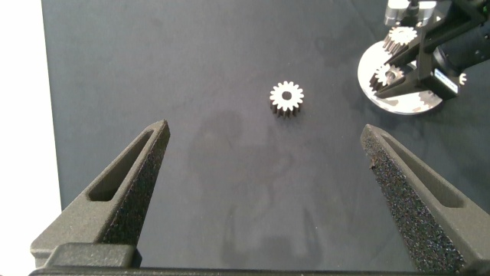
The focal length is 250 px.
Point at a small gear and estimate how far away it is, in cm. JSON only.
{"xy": [286, 94], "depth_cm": 39.4}
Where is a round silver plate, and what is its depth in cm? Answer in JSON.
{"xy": [412, 103], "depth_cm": 38.6}
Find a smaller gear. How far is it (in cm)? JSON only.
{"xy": [388, 73], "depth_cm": 38.2}
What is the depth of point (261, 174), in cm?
37.0
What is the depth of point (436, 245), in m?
0.074
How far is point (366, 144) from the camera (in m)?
0.123
